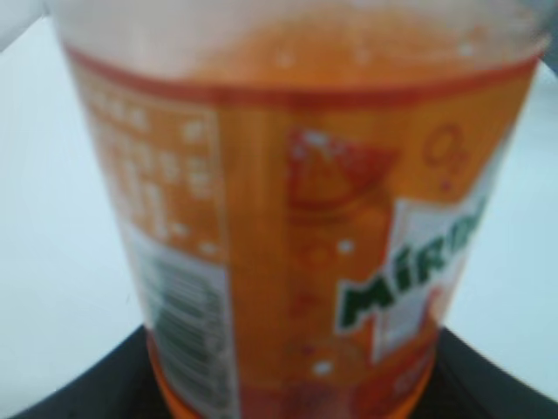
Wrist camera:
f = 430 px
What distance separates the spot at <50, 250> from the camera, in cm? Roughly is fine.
About 25 cm.

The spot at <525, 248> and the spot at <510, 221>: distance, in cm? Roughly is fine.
About 2 cm.

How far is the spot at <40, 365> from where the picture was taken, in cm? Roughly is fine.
About 20 cm.

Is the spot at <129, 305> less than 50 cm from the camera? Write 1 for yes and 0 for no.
1

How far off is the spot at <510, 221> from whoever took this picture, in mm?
About 277 mm.

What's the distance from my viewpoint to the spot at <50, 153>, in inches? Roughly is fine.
About 13 in.

